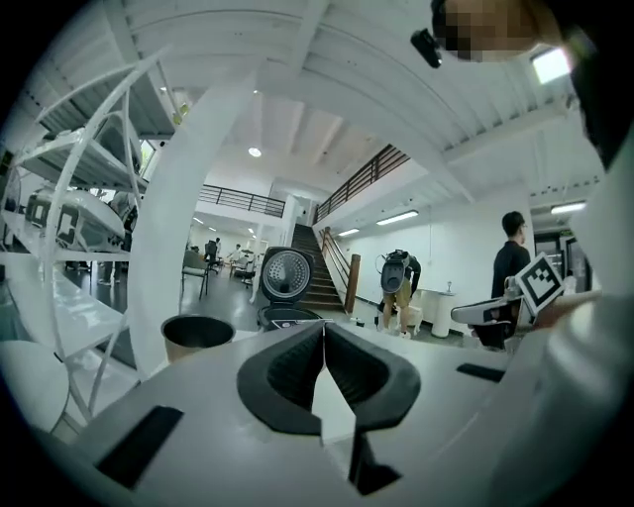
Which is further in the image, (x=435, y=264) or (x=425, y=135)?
(x=435, y=264)

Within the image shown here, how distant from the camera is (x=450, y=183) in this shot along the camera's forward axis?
1.70 meters

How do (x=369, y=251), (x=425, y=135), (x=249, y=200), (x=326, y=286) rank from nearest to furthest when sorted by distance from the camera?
(x=425, y=135)
(x=326, y=286)
(x=369, y=251)
(x=249, y=200)

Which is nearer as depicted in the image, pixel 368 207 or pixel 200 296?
pixel 200 296

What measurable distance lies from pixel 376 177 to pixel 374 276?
8.499 ft

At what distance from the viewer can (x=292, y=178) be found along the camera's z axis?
5.95m

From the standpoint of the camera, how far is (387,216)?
358.5 cm

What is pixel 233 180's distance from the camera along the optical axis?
522.5 cm

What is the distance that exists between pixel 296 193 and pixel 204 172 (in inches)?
229.44

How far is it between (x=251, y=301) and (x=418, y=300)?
3.27 m

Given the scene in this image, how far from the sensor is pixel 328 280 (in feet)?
12.32

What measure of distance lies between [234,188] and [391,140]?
236.20 inches

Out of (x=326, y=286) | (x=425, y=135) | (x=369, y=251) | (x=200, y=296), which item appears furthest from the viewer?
(x=369, y=251)

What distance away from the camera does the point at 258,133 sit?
4.30m

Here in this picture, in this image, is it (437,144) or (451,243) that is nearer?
(437,144)

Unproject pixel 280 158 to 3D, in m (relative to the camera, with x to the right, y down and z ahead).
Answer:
(-1.671, -3.886, 5.586)

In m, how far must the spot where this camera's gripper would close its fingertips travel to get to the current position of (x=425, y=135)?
2.25

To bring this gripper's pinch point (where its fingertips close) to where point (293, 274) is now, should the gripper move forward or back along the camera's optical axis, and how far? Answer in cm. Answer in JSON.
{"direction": "forward", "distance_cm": 61.3}

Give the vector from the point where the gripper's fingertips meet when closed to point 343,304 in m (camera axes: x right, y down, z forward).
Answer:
(0.492, 1.127, 3.038)

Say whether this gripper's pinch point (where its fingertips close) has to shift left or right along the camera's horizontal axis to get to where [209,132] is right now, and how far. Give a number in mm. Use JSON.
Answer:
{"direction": "left", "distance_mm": 677}

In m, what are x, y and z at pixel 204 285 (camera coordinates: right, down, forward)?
(-2.379, 0.715, 2.568)

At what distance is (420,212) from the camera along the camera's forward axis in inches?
119.73

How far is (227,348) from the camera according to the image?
0.203 feet

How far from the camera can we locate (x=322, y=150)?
16.347 ft

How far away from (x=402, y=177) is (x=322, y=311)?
9.468ft

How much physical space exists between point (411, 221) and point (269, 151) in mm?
5865

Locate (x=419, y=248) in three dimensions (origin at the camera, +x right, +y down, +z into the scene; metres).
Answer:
(2.195, -0.065, 2.955)
